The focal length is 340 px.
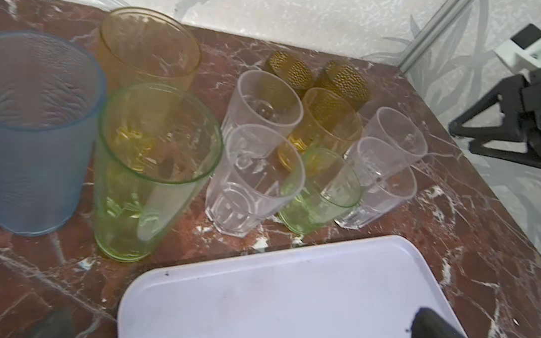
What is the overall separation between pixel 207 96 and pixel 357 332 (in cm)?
32.4

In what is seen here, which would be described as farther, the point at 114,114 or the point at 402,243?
the point at 402,243

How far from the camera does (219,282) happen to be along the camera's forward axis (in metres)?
0.33

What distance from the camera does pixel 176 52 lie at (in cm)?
29.3

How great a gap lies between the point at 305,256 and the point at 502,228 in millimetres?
448

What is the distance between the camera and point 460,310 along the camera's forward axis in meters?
0.48

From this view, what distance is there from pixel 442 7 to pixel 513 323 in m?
0.63

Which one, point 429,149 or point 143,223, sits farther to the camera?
point 429,149

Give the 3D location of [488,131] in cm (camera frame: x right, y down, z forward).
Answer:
(23.6, -4.1, 38.7)

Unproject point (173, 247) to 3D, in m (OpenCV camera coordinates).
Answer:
(-0.095, 0.070, 0.328)

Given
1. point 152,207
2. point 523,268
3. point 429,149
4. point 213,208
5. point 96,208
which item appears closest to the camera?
point 152,207

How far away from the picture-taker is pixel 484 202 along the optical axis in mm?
670

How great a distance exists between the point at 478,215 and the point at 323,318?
41.7 cm

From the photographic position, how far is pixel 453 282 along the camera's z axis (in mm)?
502

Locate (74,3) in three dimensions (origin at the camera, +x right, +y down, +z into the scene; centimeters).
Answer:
(-27.8, -21.9, 44.0)

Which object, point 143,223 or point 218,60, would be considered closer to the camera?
point 143,223

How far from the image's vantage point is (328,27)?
72.2 cm

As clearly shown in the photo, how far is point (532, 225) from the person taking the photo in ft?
2.35

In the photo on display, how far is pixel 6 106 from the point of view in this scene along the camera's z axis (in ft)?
0.77

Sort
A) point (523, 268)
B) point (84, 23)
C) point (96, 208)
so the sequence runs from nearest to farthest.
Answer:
point (96, 208) < point (84, 23) < point (523, 268)

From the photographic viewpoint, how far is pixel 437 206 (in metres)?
0.59

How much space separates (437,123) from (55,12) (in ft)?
2.48

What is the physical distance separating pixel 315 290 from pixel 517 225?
20.16 inches
